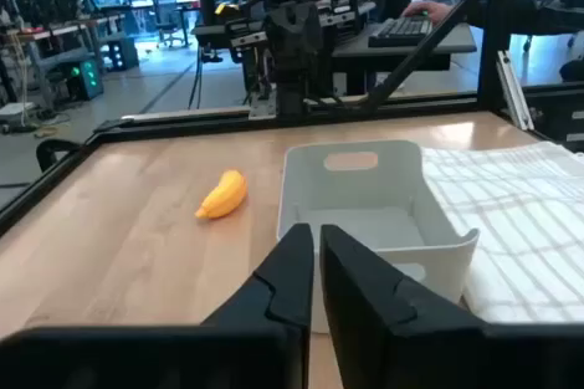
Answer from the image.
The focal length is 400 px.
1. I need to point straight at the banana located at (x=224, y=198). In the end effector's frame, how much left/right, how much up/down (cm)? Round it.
8 cm left, 13 cm down
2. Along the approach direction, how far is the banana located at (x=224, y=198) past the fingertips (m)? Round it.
around 0.33 m
